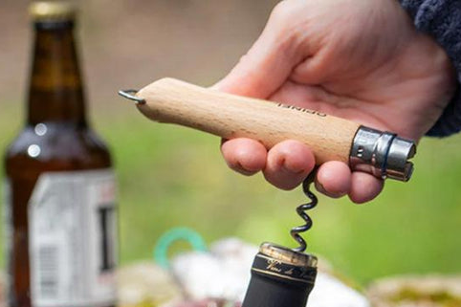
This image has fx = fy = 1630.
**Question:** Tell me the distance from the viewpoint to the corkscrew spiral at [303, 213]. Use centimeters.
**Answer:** 76.4cm

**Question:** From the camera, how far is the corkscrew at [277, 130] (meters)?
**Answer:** 0.759m

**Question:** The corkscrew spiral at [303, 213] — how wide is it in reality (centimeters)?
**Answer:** 0.8cm

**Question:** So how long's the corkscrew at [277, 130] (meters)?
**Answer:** 0.140m

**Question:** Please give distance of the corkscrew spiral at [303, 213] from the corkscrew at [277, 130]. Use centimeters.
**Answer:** 4.0cm

